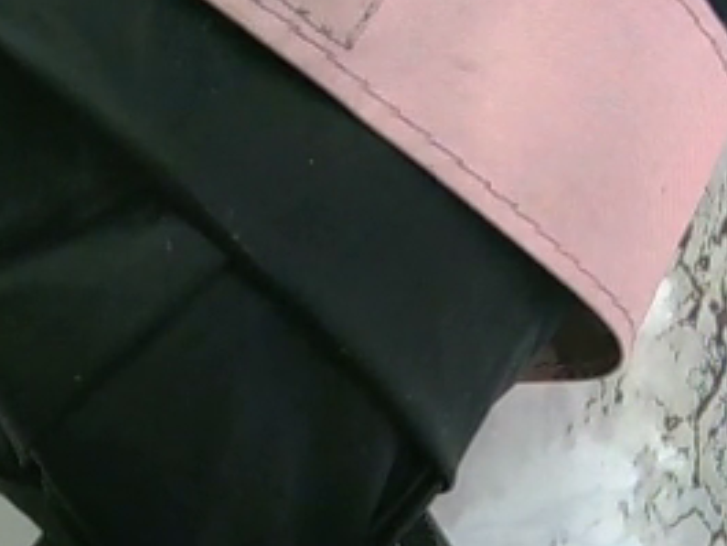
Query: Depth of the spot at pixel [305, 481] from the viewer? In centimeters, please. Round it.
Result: Approximately 9 cm
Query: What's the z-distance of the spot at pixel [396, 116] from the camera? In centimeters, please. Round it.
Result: Approximately 9 cm
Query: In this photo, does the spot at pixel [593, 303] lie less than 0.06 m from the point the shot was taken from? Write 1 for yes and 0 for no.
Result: 0
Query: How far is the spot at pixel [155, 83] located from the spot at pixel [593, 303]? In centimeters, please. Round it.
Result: Approximately 5 cm
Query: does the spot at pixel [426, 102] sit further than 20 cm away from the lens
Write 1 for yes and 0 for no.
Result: 0
